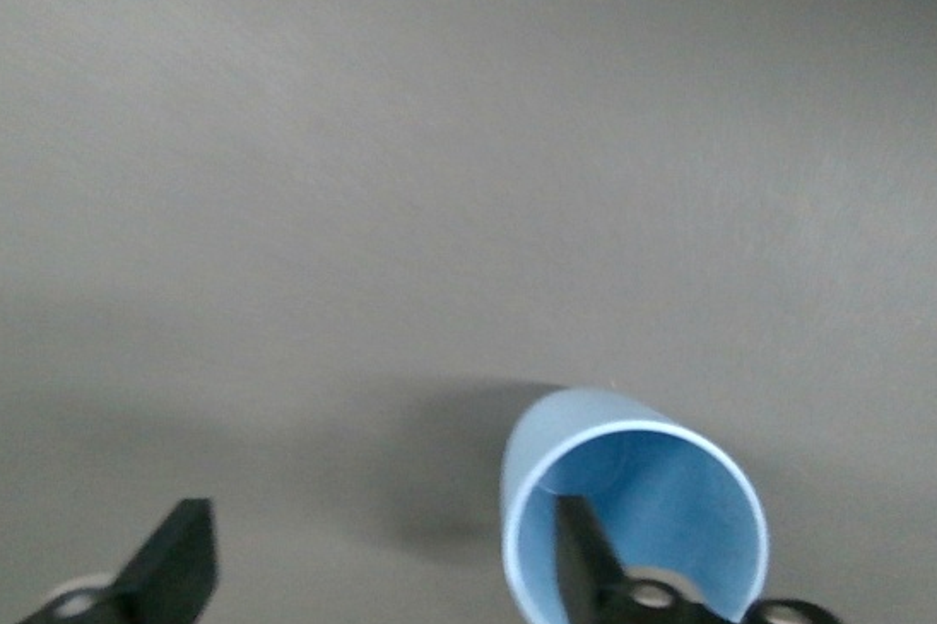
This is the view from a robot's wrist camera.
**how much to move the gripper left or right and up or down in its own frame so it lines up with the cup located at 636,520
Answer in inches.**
The in-plane displacement from the gripper axis to the cup located at 636,520 amounts to 3.7 in to the right and 1.5 in down.

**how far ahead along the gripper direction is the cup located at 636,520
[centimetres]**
The gripper's remaining advance to be level with the cup located at 636,520 is 10.1 cm.

